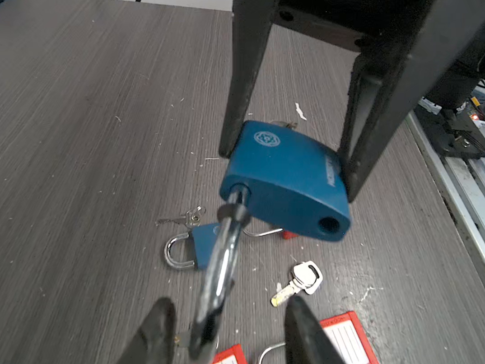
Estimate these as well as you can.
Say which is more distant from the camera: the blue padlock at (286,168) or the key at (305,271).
key
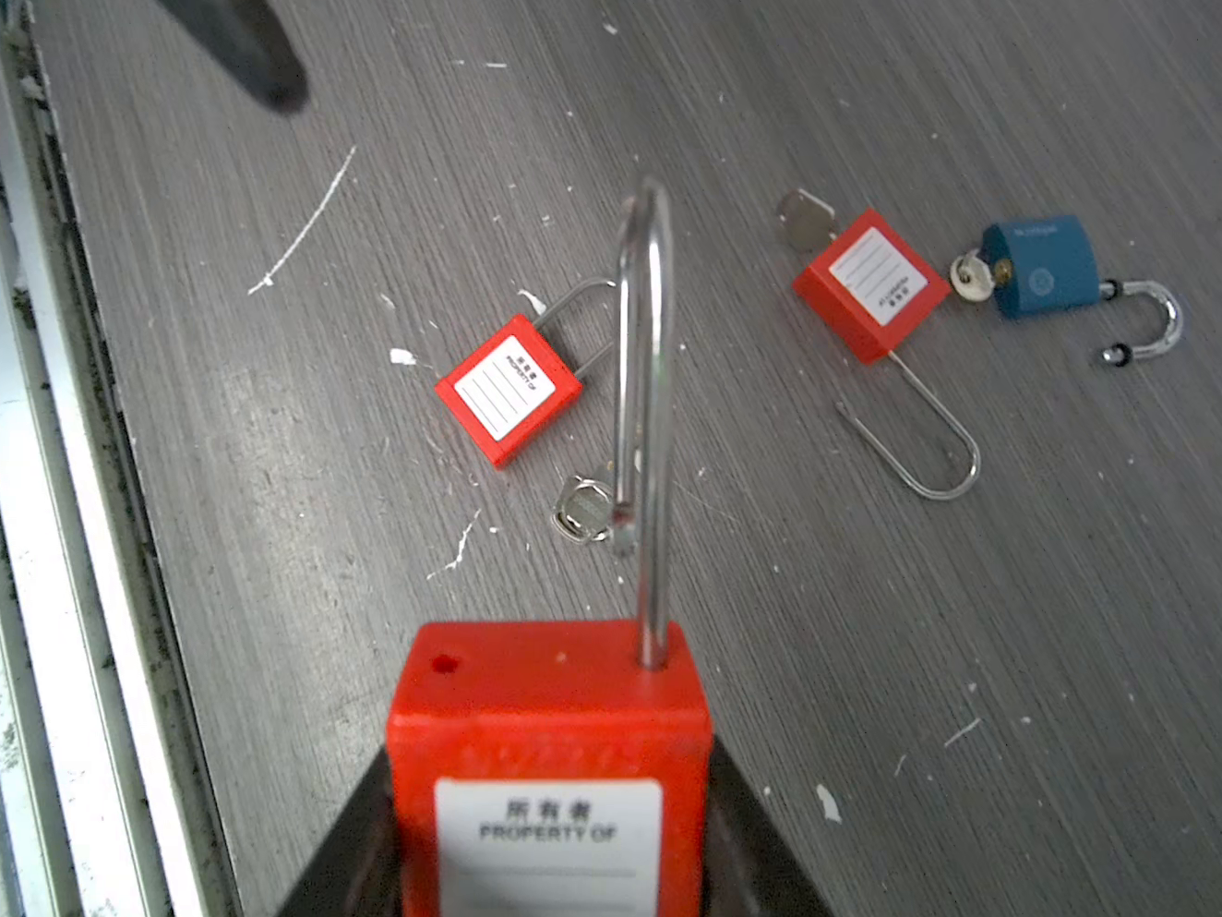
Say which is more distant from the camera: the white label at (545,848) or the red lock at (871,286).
red lock
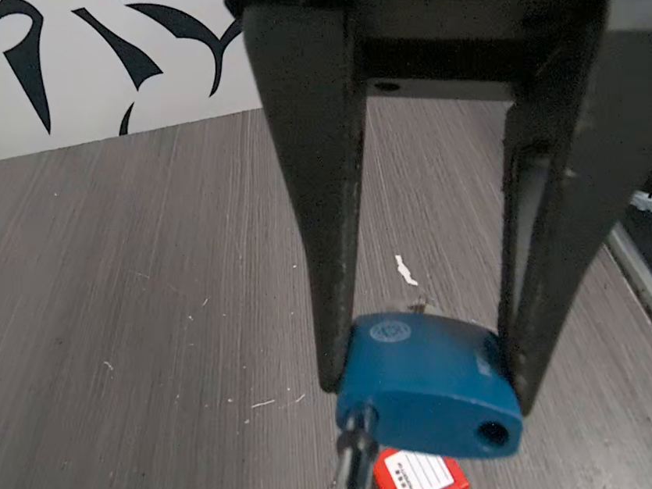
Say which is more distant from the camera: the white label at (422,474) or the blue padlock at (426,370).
white label
